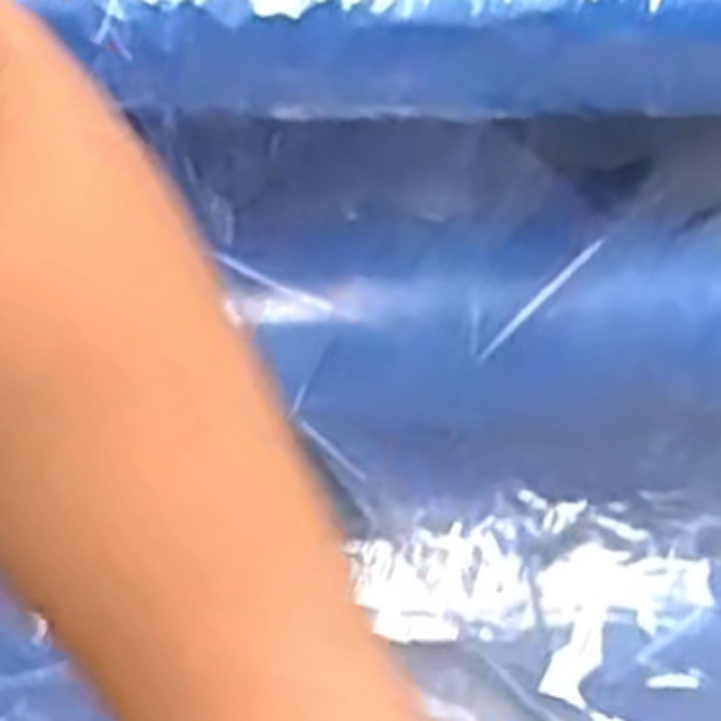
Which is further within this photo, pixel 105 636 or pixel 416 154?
pixel 416 154

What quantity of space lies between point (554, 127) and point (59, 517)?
4.471ft

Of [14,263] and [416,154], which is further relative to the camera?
[416,154]

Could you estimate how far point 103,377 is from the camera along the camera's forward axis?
29.6 cm

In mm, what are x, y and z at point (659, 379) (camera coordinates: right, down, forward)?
(345, 24, 1772)

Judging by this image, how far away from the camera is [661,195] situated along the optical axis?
1676 millimetres

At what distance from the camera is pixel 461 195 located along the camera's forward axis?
1.671m

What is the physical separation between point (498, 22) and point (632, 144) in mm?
211

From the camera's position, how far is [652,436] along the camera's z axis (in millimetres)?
1783

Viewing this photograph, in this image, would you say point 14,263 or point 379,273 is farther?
point 379,273

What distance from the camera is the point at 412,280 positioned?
172.5cm

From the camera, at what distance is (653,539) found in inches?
70.75

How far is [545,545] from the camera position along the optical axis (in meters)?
1.796

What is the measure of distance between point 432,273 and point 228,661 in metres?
1.426

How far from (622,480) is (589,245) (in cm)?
28.8

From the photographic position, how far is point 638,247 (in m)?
1.696

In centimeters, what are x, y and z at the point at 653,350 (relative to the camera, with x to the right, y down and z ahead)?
(33.6, -1.0, 175.8)

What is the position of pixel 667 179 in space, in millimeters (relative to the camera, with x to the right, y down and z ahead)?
(338, -197, 1670)

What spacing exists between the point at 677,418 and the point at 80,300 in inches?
60.89

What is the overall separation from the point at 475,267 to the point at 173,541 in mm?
1426

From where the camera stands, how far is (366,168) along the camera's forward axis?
5.429ft
